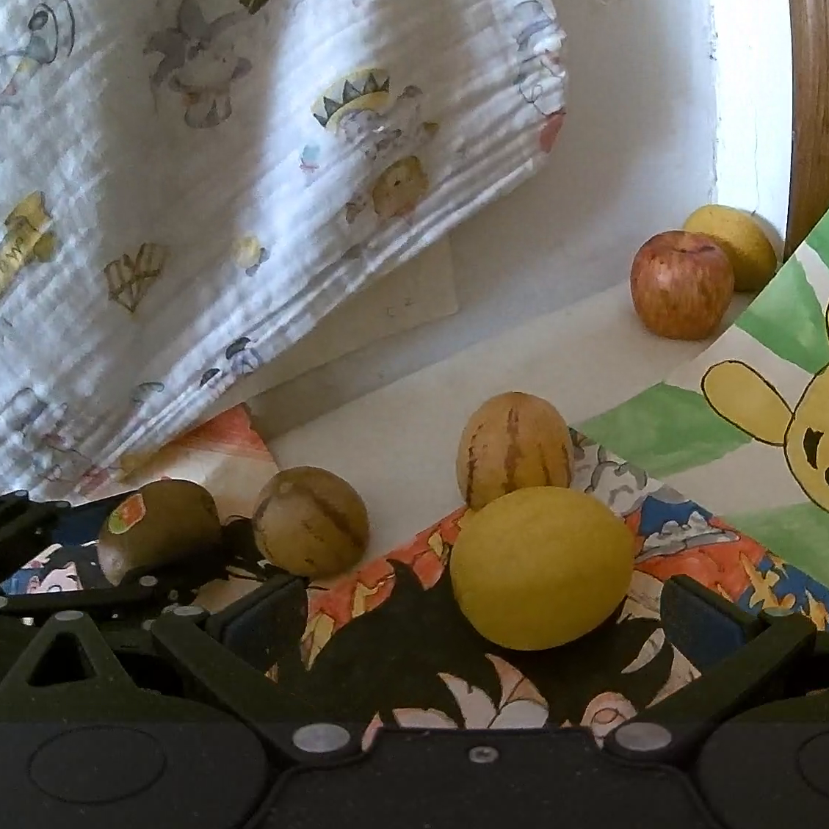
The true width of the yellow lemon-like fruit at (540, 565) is 6.0cm.
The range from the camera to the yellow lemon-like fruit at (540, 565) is 16.8cm.
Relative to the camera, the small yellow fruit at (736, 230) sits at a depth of 31.1cm.
